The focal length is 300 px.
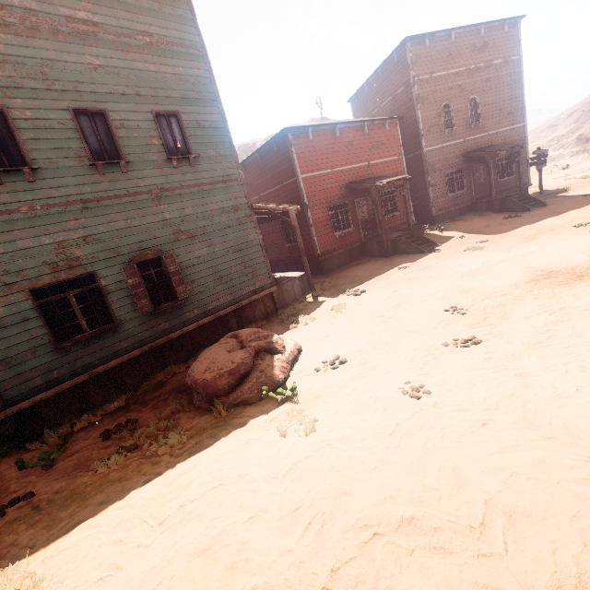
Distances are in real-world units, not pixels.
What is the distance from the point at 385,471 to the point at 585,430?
82.2 inches

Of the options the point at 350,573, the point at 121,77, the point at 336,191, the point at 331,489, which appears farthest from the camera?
the point at 336,191

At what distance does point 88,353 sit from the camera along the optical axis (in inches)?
291

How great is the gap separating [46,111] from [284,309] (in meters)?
8.48

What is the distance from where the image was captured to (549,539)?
81.9 inches

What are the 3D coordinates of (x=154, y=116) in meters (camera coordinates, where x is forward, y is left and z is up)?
(8.38, 3.99, 5.06)

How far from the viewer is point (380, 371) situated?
18.5 feet

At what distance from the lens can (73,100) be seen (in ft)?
23.6

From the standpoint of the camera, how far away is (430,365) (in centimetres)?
543

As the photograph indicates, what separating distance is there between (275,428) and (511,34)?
2692 centimetres

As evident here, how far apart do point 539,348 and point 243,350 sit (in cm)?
550

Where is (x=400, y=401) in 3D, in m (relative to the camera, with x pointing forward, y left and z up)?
(4.45, -1.59, -1.61)

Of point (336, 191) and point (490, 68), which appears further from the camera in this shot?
point (490, 68)

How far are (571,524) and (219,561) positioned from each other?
2.79 m

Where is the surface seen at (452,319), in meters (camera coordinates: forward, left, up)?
(7.13, -3.80, -0.59)

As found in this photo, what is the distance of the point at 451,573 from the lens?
203cm

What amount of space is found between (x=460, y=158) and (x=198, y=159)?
58.0 feet

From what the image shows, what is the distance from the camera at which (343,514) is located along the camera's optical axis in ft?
9.02

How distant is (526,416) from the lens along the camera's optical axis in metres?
3.47

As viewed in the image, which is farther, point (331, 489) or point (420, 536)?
point (331, 489)

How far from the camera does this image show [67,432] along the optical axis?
6895mm

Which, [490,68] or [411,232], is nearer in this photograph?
[411,232]

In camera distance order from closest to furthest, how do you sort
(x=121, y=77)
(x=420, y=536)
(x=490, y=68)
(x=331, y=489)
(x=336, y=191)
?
(x=420, y=536), (x=331, y=489), (x=121, y=77), (x=336, y=191), (x=490, y=68)
